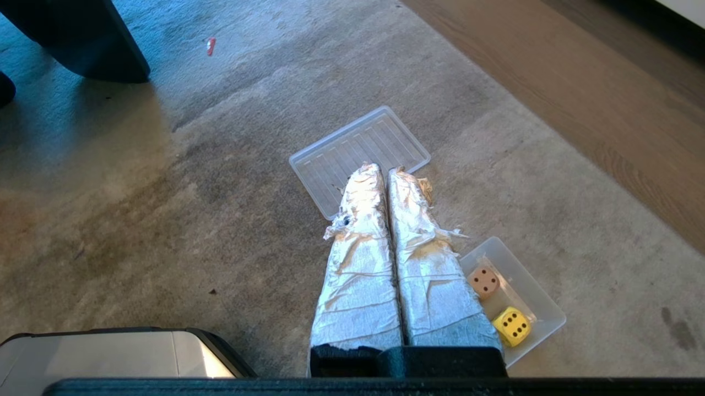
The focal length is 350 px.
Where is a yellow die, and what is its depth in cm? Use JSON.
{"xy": [511, 325], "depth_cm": 58.9}
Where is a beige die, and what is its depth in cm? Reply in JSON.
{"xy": [484, 282], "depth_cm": 62.0}
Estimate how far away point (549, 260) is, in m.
0.682
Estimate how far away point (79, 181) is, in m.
0.822
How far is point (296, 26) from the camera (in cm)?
99.1
